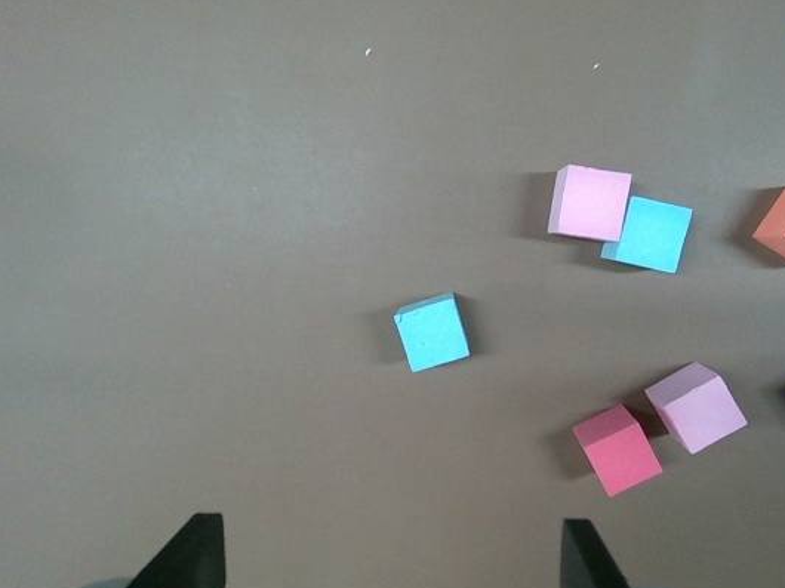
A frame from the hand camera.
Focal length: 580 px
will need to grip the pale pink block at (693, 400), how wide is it 67mm
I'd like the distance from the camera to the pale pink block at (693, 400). 560mm
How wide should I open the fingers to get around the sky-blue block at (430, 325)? 59mm
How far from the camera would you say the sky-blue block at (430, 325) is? 554mm
